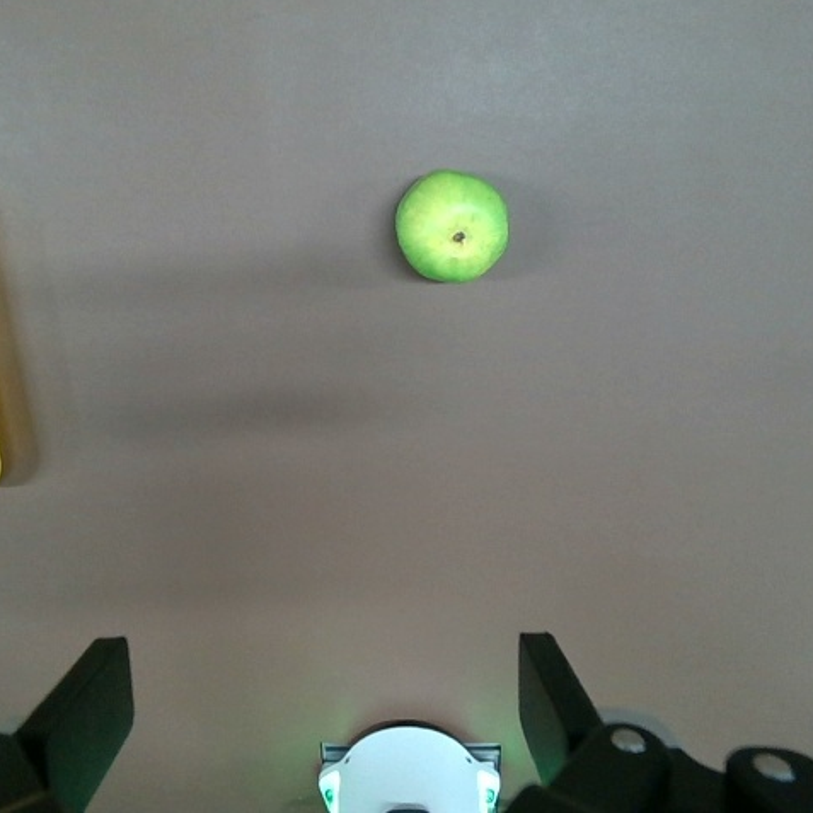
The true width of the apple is 74 millimeters.
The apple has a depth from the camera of 431 millimeters.
